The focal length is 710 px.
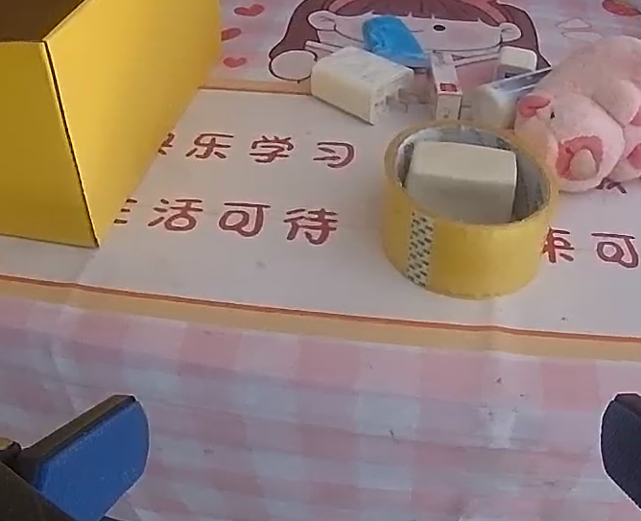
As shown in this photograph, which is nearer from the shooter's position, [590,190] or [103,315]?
[103,315]

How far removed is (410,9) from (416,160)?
27.7 cm

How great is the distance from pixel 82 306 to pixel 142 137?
0.11 metres

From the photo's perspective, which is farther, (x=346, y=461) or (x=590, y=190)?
(x=590, y=190)

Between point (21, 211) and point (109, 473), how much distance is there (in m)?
0.28

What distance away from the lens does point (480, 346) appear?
31.5 cm

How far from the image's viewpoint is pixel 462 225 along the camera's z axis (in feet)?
1.02

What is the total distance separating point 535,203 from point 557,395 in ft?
0.33

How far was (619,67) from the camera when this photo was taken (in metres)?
0.36

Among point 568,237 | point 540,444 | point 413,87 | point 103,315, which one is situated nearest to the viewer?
point 540,444

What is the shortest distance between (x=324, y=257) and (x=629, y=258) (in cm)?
16.0

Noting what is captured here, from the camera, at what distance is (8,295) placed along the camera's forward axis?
13.39 inches

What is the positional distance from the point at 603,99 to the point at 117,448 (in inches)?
13.11

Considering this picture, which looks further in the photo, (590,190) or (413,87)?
(413,87)

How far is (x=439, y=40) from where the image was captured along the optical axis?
20.90 inches

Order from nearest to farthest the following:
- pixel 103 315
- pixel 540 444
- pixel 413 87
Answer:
pixel 540 444, pixel 103 315, pixel 413 87

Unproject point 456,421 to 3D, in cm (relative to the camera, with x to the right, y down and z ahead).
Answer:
(5.8, 7.0, 30.0)

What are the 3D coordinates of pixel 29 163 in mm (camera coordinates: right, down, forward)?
(-145, -47, 332)

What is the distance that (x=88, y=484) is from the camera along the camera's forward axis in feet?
0.35

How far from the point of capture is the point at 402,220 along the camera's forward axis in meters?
0.33

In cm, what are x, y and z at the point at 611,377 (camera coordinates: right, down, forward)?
(12.9, 5.3, 30.0)

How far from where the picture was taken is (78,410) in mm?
351

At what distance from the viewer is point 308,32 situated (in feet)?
1.77
